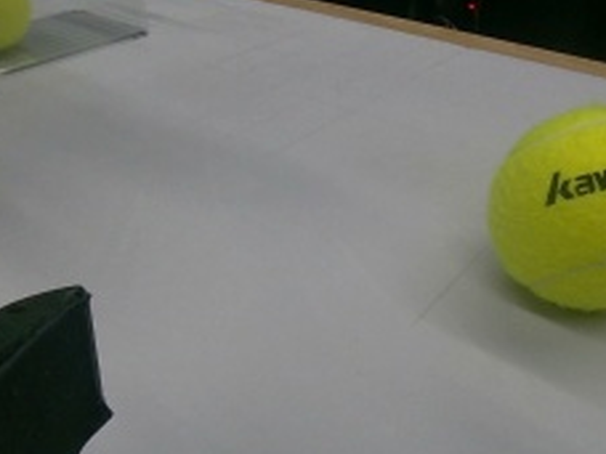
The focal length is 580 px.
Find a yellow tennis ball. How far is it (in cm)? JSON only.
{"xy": [599, 195], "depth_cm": 16.2}
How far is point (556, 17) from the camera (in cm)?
154.3
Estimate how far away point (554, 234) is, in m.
0.170
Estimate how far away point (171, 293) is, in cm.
20.7
